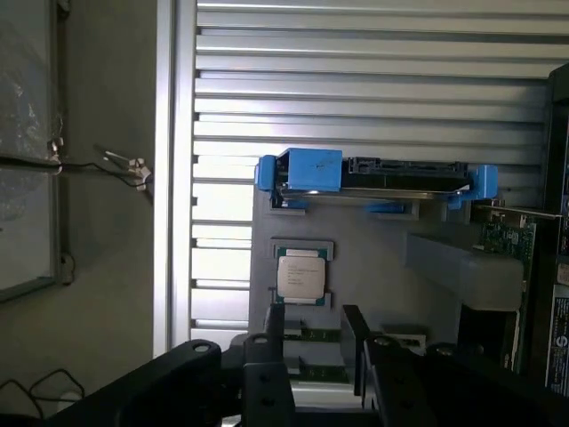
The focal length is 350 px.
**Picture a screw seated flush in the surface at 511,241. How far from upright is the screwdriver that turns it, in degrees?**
80

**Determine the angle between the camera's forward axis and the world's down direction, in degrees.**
2

